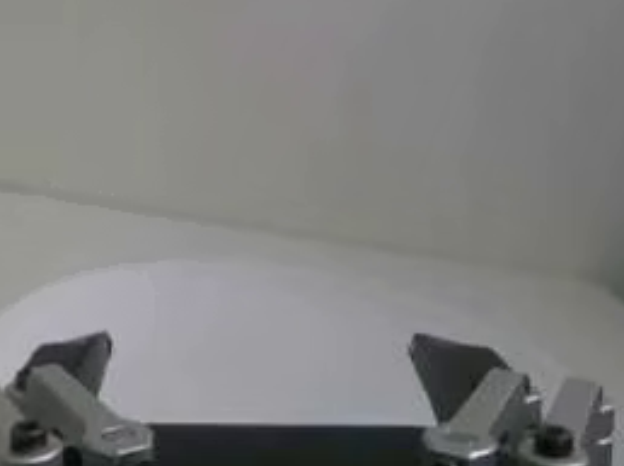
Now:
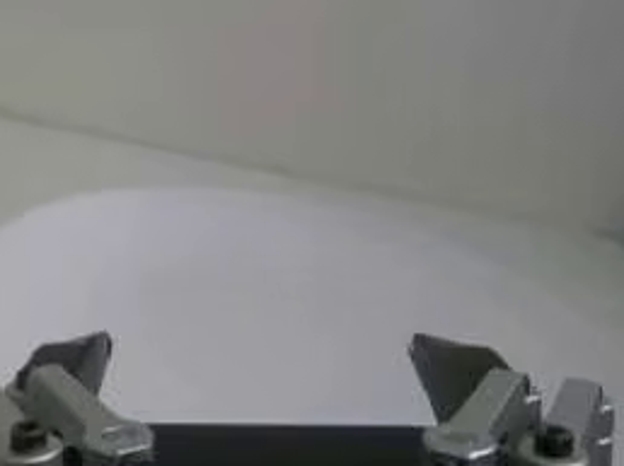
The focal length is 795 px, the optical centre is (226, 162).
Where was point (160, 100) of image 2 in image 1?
[141, 165]
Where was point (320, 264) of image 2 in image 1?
[314, 337]
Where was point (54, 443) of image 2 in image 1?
on the gripper
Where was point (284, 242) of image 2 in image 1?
[276, 315]
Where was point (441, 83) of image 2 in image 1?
[422, 138]
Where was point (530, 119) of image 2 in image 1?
[512, 171]
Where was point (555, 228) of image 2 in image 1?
[541, 277]
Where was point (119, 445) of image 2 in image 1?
on the gripper
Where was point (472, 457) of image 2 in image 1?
on the gripper
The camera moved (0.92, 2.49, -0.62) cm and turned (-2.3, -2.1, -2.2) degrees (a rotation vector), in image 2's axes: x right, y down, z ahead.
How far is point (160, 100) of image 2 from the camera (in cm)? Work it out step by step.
Same point in image 1: (141, 165)
Lens distortion: small
With the camera's turn undone = (141, 165) rotated by (2.3, 2.1, 2.2) degrees = (171, 130)
Disparity in y = 130 - 100 = 30 px
Pixels from centre = 130 - 162 = -32 px
Depth = (focal length * move down - pixels from centre * move ahead) / disparity = (795 * 2.49 - (-32) * (-0.62)) / 30 = (1979.55 - 19.84) / 30 = 1959.71 / 30 = 65.3 cm
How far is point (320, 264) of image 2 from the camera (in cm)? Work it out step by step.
Same point in image 1: (314, 337)
Lens distortion: small
With the camera's turn undone = (314, 337) rotated by (2.3, 2.1, 2.2) degrees = (337, 308)
Disparity in y = 308 - 264 = 44 px
Pixels from centre = 308 - 162 = 146 px
Depth = (focal length * move down - pixels from centre * move ahead) / disparity = (795 * 2.49 - 146 * (-0.62)) / 44 = (1979.55 - (-90.52)) / 44 = 2070.07 / 44 = 47.0 cm
